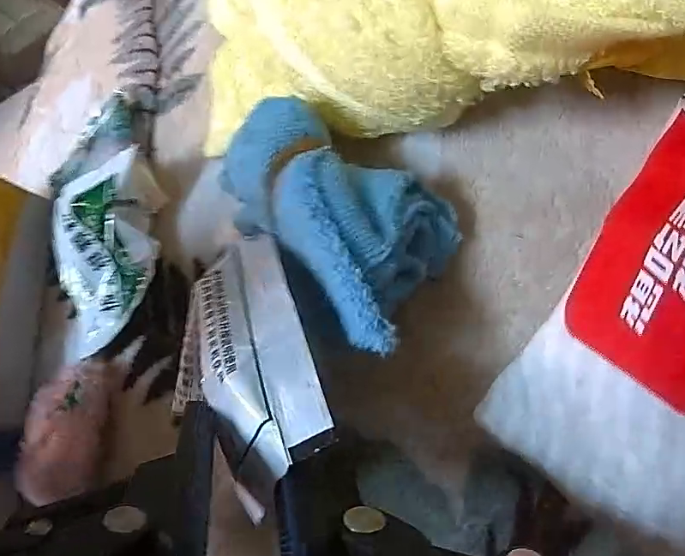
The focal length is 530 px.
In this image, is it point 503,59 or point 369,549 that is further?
point 503,59

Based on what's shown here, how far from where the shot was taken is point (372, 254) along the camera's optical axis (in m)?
0.119

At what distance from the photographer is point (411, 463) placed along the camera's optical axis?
128 mm

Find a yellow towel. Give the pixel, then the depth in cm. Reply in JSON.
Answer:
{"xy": [459, 8], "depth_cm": 9.9}

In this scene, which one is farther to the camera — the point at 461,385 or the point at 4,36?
the point at 4,36

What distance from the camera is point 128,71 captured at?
257 mm

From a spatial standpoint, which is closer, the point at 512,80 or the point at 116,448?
the point at 512,80

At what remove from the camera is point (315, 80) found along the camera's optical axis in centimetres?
13.9

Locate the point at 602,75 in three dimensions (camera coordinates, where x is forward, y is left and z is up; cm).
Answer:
(13.3, -7.8, 5.7)

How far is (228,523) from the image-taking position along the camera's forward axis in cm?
14.3

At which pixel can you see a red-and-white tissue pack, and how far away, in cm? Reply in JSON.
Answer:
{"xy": [664, 300], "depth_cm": 7.9}

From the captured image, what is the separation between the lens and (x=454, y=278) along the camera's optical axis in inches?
5.47

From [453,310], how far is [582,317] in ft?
0.151

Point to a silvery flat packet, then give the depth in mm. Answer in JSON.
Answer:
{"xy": [261, 351], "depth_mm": 110}

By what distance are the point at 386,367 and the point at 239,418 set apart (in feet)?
0.157

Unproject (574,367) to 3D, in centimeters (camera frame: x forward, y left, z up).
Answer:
(9.3, -4.5, -1.6)

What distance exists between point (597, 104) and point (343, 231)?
0.083 meters

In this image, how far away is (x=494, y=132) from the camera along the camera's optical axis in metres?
0.145

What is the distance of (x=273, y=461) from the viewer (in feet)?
0.318

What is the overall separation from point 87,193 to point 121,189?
0.024 metres
